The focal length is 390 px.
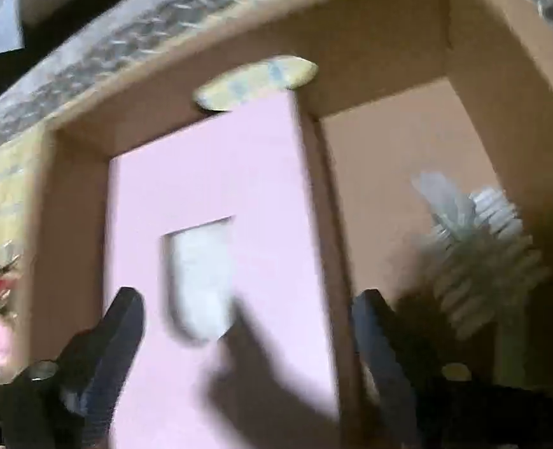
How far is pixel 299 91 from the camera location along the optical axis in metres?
0.20

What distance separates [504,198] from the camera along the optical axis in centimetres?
16.4

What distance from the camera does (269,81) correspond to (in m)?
0.19

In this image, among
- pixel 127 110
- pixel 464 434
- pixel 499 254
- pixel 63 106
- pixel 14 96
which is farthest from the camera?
pixel 14 96

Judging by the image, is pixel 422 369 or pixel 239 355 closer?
pixel 422 369

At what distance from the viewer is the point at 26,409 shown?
60 mm

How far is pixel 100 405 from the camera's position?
73mm

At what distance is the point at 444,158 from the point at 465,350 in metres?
0.10

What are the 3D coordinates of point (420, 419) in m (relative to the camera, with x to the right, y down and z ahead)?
(0.030, 0.040, 0.069)

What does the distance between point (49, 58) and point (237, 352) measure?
1.580ft

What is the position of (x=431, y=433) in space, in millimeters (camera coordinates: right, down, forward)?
(31, 42, 67)

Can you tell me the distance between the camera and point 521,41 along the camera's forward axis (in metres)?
0.10

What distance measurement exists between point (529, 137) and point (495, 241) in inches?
2.10

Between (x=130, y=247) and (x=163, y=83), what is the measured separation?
88 mm

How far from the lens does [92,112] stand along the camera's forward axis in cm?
18.7

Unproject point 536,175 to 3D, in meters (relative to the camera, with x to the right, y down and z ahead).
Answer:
(0.099, -0.016, 0.124)

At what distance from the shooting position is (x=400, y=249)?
7.19 inches

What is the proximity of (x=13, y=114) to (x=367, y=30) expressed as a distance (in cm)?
47.2

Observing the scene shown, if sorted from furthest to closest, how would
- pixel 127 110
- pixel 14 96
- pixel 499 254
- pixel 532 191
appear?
pixel 14 96 → pixel 127 110 → pixel 499 254 → pixel 532 191

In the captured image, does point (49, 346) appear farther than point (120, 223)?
No

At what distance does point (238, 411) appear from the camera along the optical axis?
0.15 m

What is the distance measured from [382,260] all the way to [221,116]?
4.33 inches

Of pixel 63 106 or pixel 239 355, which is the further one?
pixel 63 106
